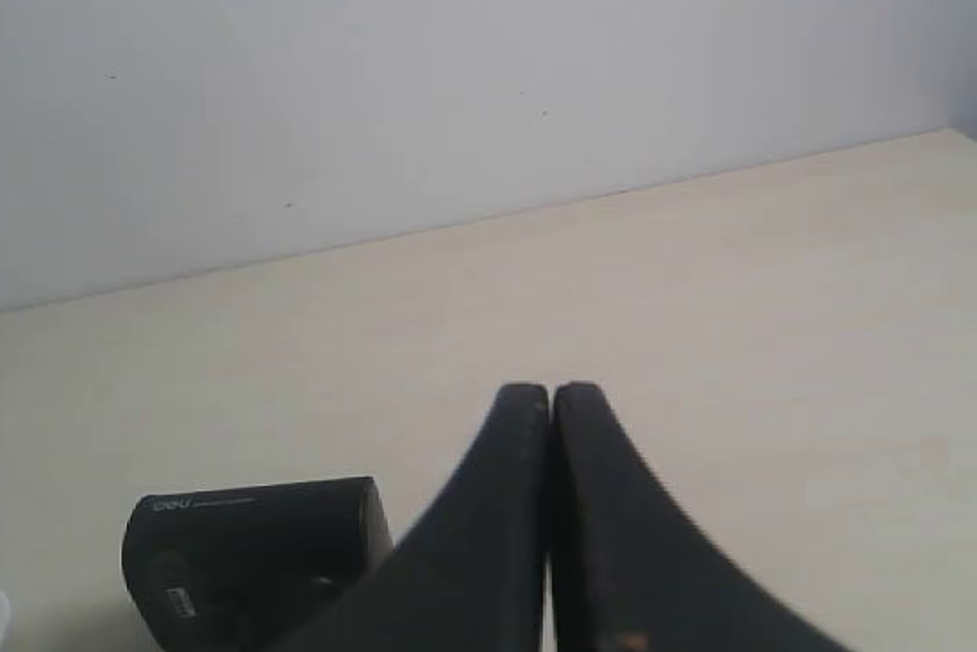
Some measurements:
[INFO] jaw tip to the black barcode scanner seen at x=229, y=568 distance: 25.4 cm
